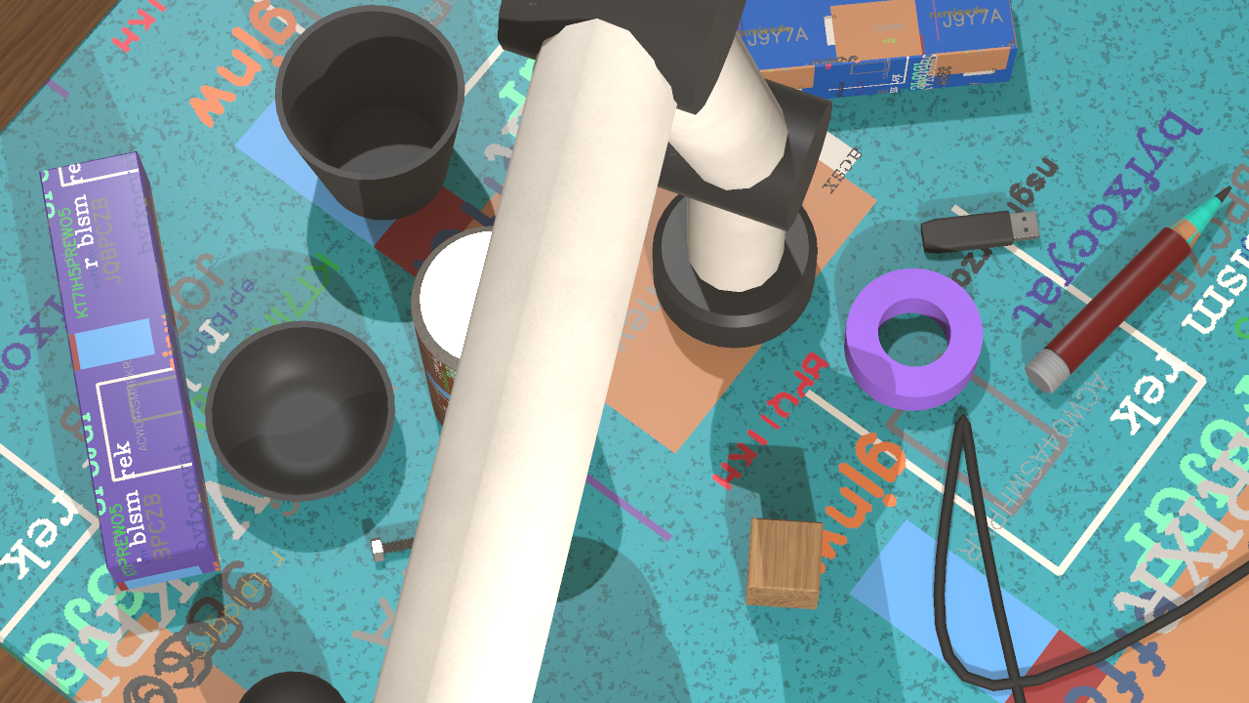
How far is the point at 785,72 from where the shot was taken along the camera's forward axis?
57.23 inches

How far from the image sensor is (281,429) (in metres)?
1.434

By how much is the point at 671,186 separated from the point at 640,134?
394 mm

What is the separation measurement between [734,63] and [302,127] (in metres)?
0.419

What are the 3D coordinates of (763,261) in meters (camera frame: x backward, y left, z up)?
(-1.393, -0.059, 0.039)

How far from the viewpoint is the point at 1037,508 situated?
142.1cm

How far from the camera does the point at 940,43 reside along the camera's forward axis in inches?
57.21

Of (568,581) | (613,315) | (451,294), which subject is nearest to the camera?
(613,315)

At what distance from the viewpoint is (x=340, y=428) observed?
4.705 ft

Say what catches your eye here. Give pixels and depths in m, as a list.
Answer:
- marker (1119, 298): 1.435 m
- bolt (388, 547): 1.413 m

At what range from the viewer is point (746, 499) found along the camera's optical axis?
1.425m

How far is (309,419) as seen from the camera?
143.6 cm

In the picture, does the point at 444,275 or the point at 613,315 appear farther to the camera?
the point at 444,275

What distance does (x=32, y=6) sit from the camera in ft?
7.460

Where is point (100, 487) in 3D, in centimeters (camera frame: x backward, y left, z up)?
(-139.0, 22.4, -5.8)

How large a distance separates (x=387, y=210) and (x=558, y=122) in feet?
1.791

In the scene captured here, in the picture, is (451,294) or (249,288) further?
(249,288)

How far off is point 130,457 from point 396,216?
0.168m
